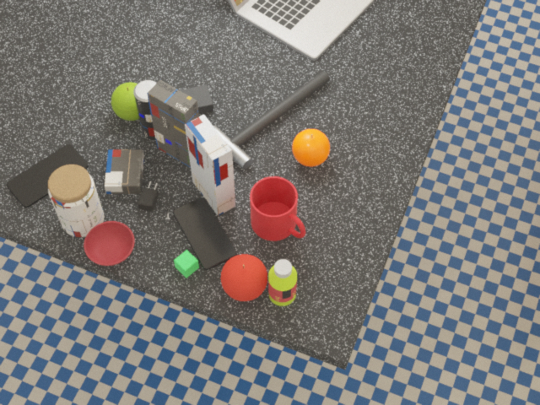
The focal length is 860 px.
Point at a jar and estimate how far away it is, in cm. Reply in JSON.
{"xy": [75, 200], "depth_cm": 151.7}
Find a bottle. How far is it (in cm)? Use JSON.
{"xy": [282, 283], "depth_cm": 148.4}
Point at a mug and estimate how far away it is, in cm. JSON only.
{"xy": [275, 202], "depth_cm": 166.1}
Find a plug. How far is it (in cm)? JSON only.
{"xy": [148, 198], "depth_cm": 164.2}
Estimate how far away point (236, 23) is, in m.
1.908
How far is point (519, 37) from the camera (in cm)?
283.5
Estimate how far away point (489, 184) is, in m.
2.536
